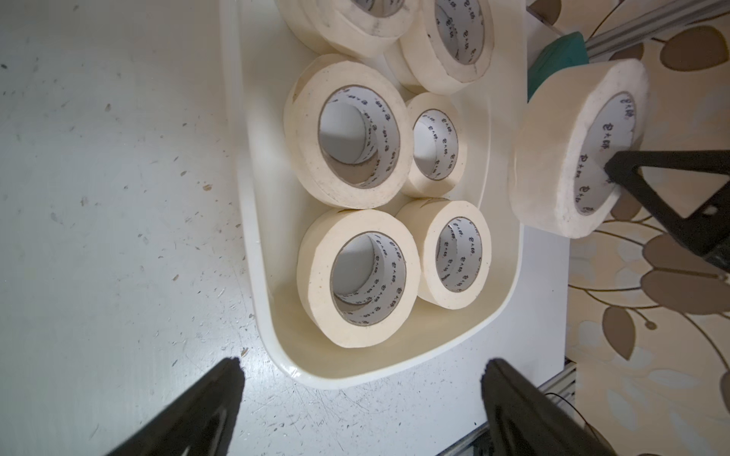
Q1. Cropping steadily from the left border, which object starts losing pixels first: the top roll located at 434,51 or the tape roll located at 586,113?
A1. the top roll

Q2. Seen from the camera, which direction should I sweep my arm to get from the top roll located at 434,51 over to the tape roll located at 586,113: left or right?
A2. right

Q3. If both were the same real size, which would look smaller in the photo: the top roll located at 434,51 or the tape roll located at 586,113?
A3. the top roll

